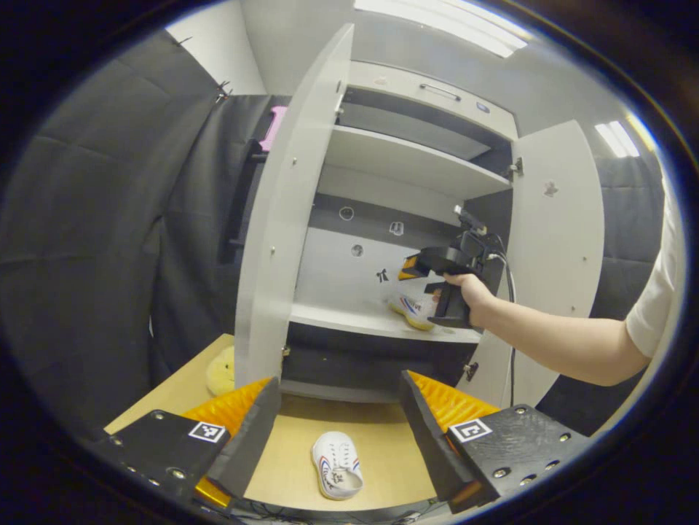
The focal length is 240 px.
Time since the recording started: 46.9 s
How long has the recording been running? 46.9 seconds
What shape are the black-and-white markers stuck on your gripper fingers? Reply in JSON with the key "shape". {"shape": "square"}
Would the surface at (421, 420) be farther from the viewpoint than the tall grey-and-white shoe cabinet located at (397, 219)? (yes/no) no
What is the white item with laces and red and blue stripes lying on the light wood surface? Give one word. Shoe
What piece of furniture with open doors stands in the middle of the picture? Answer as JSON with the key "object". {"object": "cabinet"}
